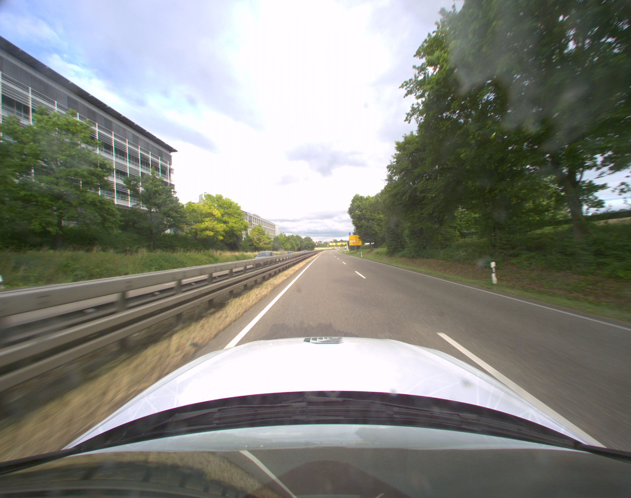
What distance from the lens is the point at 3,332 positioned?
99.2 inches

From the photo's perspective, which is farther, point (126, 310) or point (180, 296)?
point (180, 296)

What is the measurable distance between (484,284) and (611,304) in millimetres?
3245

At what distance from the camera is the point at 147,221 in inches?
1144

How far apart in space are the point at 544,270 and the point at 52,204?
32046 mm

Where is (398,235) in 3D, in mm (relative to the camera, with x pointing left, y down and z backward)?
(-11100, -1681, -33389)

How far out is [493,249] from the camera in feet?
49.8

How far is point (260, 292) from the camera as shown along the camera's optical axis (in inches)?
318

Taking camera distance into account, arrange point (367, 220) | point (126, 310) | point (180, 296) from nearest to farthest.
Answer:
point (126, 310) < point (180, 296) < point (367, 220)

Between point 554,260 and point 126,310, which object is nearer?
point 126,310

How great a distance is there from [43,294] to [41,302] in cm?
8

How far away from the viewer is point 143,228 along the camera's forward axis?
33672 mm

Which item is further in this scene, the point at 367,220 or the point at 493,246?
the point at 367,220

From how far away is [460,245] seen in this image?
2047 cm

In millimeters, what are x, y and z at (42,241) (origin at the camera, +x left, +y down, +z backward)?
(21765, -465, -18523)

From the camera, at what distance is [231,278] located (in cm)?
713

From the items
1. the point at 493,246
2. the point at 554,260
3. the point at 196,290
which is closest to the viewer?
the point at 196,290

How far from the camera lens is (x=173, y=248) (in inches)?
1370

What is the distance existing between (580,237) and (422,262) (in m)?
14.1

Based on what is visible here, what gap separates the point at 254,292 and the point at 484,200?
54.0 feet

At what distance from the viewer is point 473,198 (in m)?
16.7

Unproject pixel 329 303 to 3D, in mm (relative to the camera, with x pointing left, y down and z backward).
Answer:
(-273, 1553, -6682)

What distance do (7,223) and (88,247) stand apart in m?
5.88
